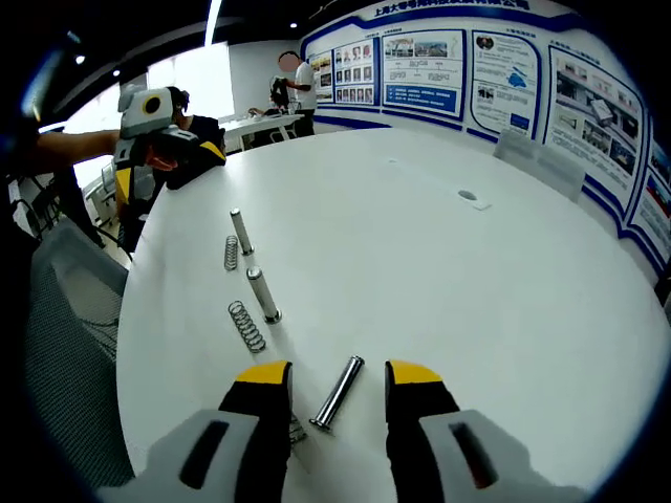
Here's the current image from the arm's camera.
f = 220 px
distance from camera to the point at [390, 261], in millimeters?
Close to 235 millimeters.

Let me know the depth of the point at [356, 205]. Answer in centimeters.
I'd say 32.8 centimeters.

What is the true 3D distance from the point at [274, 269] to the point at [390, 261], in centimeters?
That's roughly 12.6 centimeters.

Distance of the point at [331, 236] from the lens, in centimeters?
About 27.2 centimeters.

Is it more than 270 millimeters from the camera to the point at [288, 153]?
Yes.

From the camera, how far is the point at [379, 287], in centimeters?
It's roughly 20.8 centimeters from the lens.

